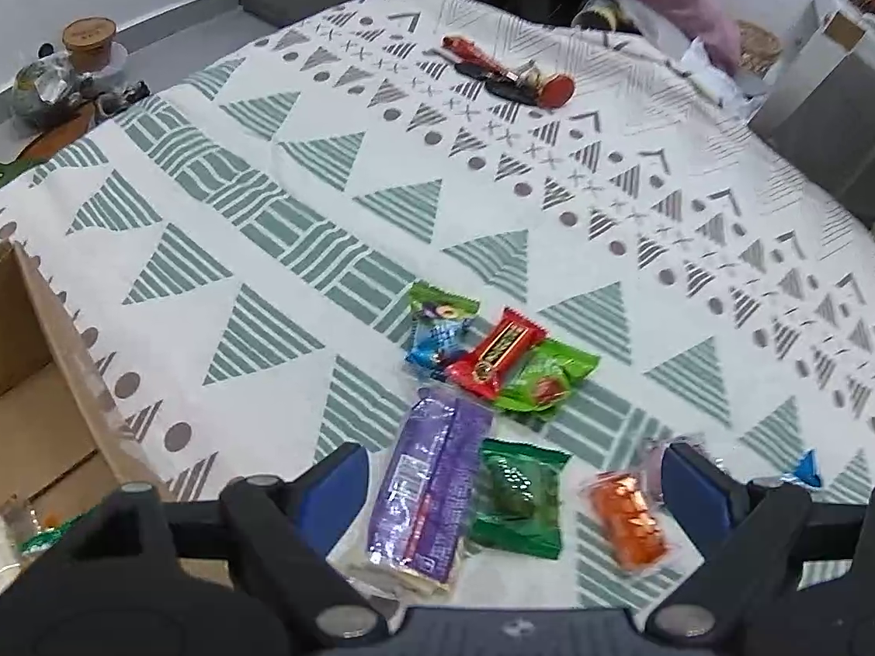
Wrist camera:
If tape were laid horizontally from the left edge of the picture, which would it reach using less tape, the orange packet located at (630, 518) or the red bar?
the red bar

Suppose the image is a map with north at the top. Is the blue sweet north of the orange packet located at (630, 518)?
yes

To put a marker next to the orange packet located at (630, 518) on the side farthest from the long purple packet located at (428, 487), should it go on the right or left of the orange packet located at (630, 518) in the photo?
right

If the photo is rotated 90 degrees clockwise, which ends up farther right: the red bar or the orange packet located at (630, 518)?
the red bar

